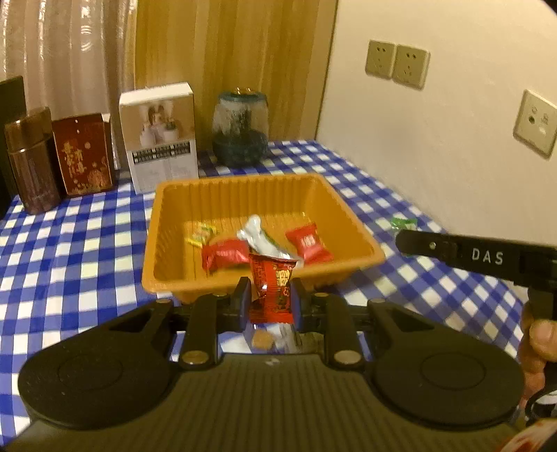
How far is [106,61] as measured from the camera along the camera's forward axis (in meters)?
0.419

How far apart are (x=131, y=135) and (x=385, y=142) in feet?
1.777

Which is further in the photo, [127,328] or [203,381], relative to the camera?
[127,328]

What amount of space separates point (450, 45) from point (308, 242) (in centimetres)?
47.6

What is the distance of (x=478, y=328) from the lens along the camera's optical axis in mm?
267

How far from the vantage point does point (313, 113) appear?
71.5 centimetres

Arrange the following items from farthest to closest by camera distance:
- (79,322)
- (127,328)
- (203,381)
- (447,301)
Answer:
(447,301) → (79,322) → (127,328) → (203,381)

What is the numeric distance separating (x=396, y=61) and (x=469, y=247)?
1.745 ft

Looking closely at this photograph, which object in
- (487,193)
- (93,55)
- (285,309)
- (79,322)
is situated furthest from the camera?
(93,55)

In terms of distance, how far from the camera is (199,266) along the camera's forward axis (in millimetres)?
337

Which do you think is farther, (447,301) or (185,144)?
(185,144)

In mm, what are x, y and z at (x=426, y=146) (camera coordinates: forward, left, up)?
(458, -324, 154)

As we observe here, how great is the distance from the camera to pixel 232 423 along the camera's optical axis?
3.9cm

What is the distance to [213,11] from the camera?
0.421 meters

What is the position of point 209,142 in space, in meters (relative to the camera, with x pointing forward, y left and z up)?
(0.610, 0.155, 0.192)

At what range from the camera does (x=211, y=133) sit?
22.14 inches

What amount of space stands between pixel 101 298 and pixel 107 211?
0.197 meters

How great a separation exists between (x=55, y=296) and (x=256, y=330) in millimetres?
275

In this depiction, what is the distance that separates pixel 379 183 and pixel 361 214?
15.3cm

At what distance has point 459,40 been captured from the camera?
12.04 inches

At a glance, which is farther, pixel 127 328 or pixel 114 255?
pixel 114 255

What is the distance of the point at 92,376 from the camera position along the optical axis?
1.71 inches

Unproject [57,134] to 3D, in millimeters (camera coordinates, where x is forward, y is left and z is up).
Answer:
(332, 391, 157)
